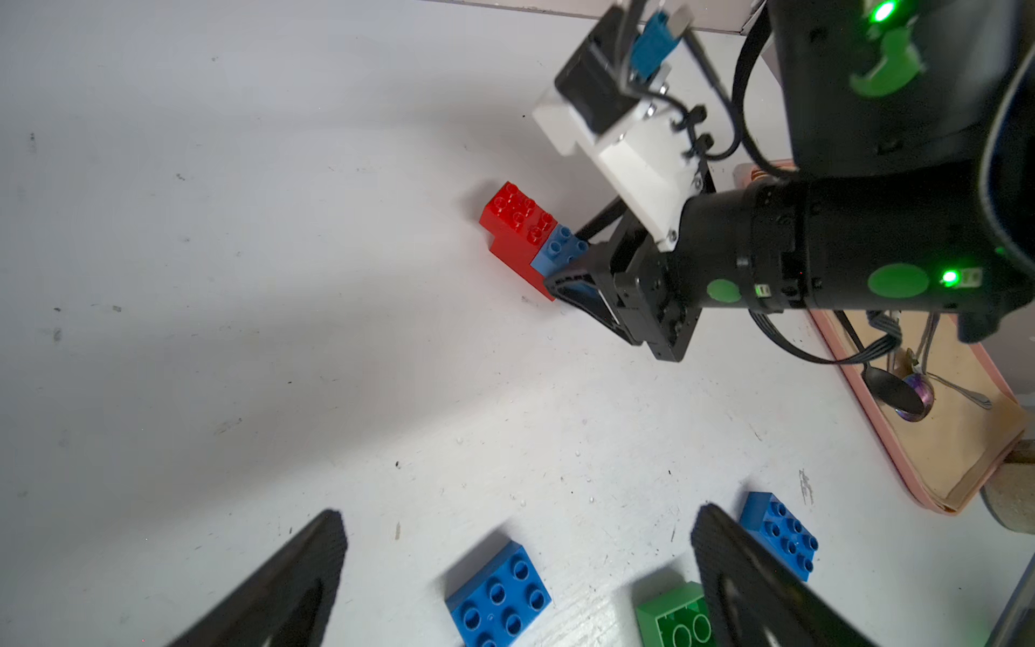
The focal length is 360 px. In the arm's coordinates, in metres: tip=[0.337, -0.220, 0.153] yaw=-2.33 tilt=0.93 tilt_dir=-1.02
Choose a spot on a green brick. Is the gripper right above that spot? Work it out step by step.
Green brick: at (674, 616)
Spot straight below the gripper: (436, 503)
Gap right in the picture ≈ 0.154 m
Gap up in the picture ≈ -0.062 m
Picture right, in the arm's axes = (cos(yaw), sin(yaw)) = (cos(-2.33), sin(-2.33)) = (-0.688, -0.725)
Picture up, in the arm's axes = (-sin(yaw), cos(yaw)) = (0.725, -0.688)
Move = gap right × picture right + gap up × picture up = 0.154 × (-0.688, -0.725) + (-0.062) × (0.725, -0.688) = (-0.151, -0.069) m
New position = tip + move = (0.337, -0.220) + (-0.151, -0.069) = (0.186, -0.289) m
Distance to move = √((-0.151)² + (-0.069)²) = 0.166 m
Lined up (within 0.02 m)? 0.166 ≥ 0.02, so no
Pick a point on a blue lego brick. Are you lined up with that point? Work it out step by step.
Blue lego brick: at (562, 248)
Spot straight below the gripper: (436, 503)
Gap right in the picture ≈ 0.069 m
Gap up in the picture ≈ 0.157 m
Picture right, in the arm's axes = (cos(yaw), sin(yaw)) = (cos(-2.33), sin(-2.33)) = (-0.688, -0.725)
Picture up, in the arm's axes = (-sin(yaw), cos(yaw)) = (0.725, -0.688)
Move = gap right × picture right + gap up × picture up = 0.069 × (-0.688, -0.725) + 0.157 × (0.725, -0.688) = (0.066, -0.158) m
New position = tip + move = (0.337, -0.220) + (0.066, -0.158) = (0.403, -0.378) m
Distance to move = √(0.066² + (-0.158)²) = 0.171 m
Lined up (within 0.02 m)? 0.171 ≥ 0.02, so no
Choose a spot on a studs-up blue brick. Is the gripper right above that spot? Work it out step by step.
Studs-up blue brick: at (767, 520)
Spot straight below the gripper: (436, 503)
Gap right in the picture ≈ 0.237 m
Gap up in the picture ≈ -0.012 m
Picture right, in the arm's axes = (cos(yaw), sin(yaw)) = (cos(-2.33), sin(-2.33)) = (-0.688, -0.725)
Picture up, in the arm's axes = (-sin(yaw), cos(yaw)) = (0.725, -0.688)
Move = gap right × picture right + gap up × picture up = 0.237 × (-0.688, -0.725) + (-0.012) × (0.725, -0.688) = (-0.172, -0.164) m
New position = tip + move = (0.337, -0.220) + (-0.172, -0.164) = (0.165, -0.384) m
Distance to move = √((-0.172)² + (-0.164)²) = 0.238 m
Lined up (within 0.02 m)? 0.238 ≥ 0.02, so no
